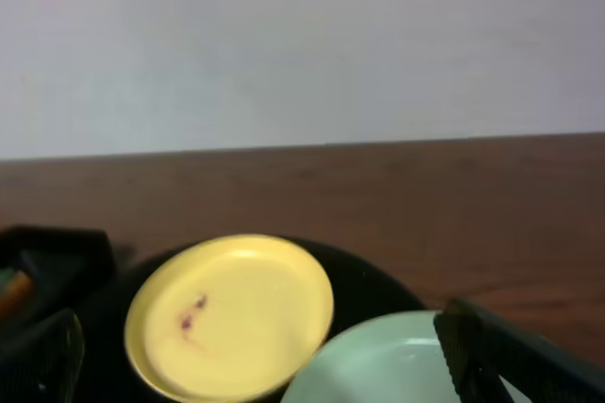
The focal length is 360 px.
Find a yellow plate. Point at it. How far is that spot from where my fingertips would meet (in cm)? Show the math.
Where the fingertips would meet: pixel (249, 333), depth: about 9.5 cm
Yellow plate: pixel (229, 318), depth: about 33.7 cm
Ahead = object depth - fingertip depth = 33.7 - 9.5 = 24.2 cm
Right of the fingertips: about -1.9 cm
Down from the fingertips: about 7.5 cm
Total distance = sqrt(ahead^2 + right^2 + down^2) = sqrt(24.2^2 + (-1.9)^2 + 7.5^2) = 25.4 cm
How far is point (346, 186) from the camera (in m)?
0.505
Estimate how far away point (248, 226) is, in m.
0.462
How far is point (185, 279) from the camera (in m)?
0.384
